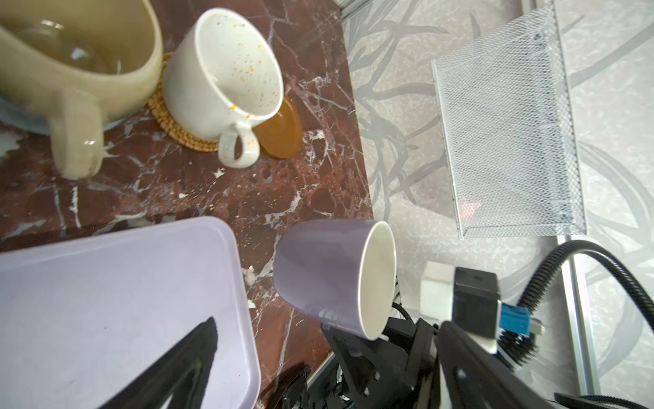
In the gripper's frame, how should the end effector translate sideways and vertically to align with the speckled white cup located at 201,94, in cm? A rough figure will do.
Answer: Left 10 centimeters, up 8 centimeters.
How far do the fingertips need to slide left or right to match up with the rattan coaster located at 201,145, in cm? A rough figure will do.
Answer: Left 14 centimeters.
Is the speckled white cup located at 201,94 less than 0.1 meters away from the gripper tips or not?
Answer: No.
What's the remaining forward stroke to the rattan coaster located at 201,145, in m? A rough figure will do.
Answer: 0.21 meters.
